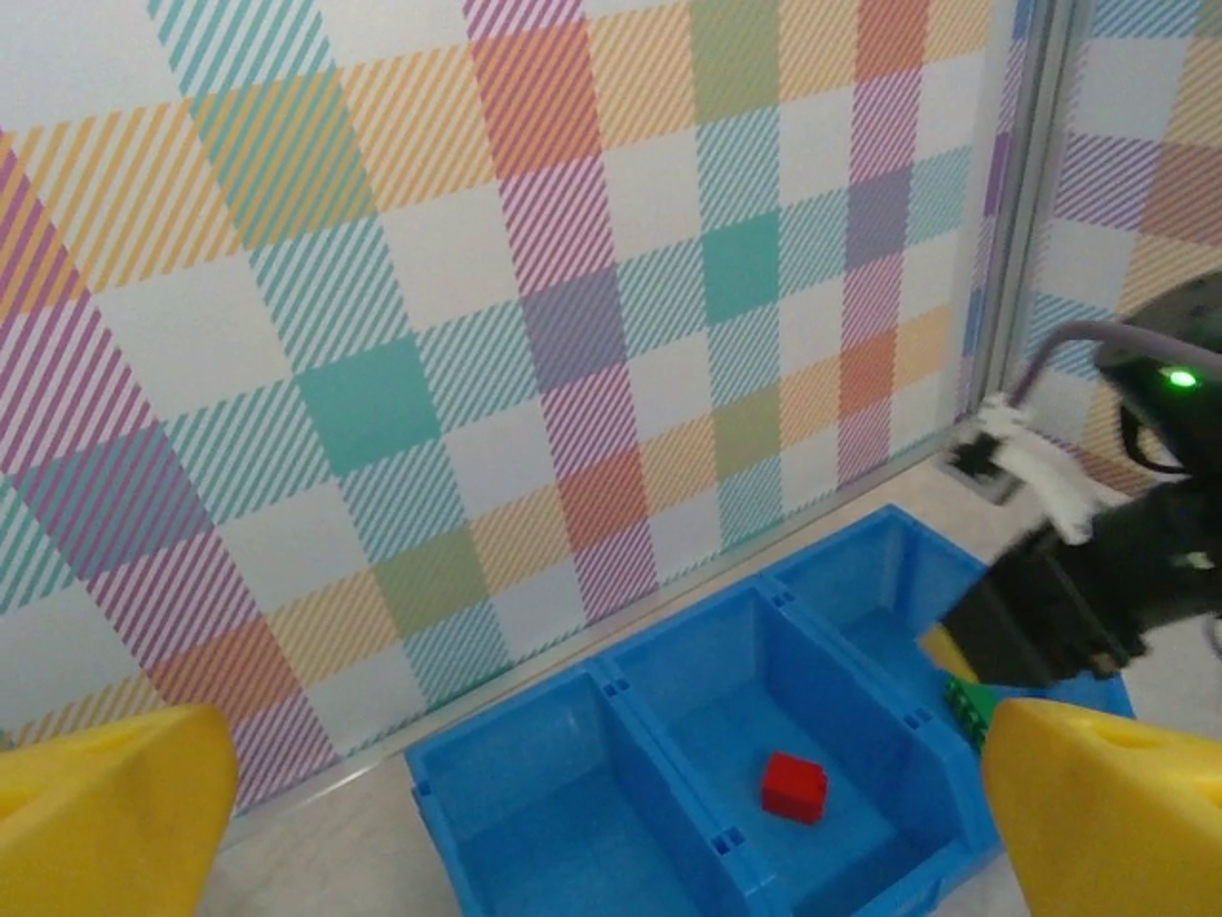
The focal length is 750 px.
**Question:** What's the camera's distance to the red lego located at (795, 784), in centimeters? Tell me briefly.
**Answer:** Looking through the camera, the red lego located at (795, 784) is about 54.6 cm away.

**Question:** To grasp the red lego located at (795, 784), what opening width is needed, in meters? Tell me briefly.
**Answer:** For the red lego located at (795, 784), the width is 0.045 m.

